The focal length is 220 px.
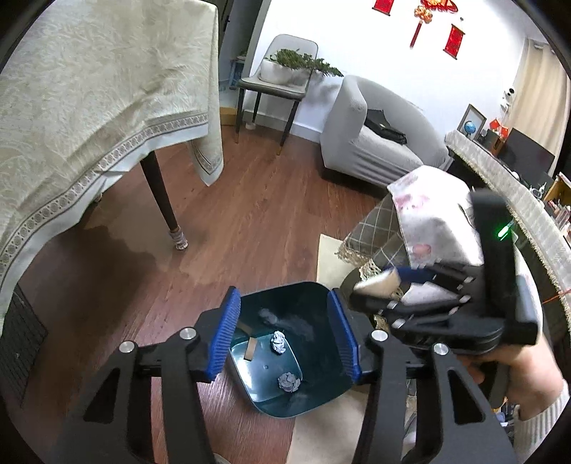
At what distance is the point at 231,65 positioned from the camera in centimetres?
225.7

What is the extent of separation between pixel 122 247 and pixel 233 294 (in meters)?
0.768

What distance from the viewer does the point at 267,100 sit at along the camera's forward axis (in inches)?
59.78

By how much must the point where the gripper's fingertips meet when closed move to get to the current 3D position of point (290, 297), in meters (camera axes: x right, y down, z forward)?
(0.015, 0.095, 0.324)

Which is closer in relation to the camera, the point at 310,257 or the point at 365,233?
the point at 365,233

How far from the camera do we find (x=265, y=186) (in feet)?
3.551

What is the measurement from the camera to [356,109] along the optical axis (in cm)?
89.5

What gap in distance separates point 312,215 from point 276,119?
1.051m

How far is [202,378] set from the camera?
6.1 centimetres

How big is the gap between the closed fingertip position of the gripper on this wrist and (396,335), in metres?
0.082

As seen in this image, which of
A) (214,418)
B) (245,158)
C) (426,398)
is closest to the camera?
(426,398)

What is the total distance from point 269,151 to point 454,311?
54.93 inches

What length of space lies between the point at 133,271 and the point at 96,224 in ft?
1.045

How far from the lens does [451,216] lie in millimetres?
267

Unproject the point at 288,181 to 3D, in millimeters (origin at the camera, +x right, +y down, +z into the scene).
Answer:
(25, -297, 1163)

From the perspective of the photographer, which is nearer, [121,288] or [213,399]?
[213,399]

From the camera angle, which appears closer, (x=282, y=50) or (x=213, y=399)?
(x=213, y=399)

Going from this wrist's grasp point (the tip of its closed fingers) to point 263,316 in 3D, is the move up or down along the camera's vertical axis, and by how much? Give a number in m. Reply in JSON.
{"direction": "down", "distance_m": 0.162}

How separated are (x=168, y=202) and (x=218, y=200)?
0.378 m

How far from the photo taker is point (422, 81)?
111.9cm

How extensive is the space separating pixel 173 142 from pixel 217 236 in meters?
0.491

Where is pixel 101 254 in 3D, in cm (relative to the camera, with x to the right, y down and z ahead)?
(-65.9, 6.6, 58.9)

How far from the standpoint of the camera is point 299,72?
119.0cm

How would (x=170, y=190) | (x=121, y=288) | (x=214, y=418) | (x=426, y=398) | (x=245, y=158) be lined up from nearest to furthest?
(x=426, y=398) → (x=214, y=418) → (x=121, y=288) → (x=170, y=190) → (x=245, y=158)

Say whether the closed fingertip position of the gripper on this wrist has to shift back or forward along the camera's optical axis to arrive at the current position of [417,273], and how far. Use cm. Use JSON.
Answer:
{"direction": "forward", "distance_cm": 6.7}

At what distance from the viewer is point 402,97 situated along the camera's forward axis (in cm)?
127.1

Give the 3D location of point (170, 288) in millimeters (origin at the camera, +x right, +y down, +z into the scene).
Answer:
(-356, 164, 609)
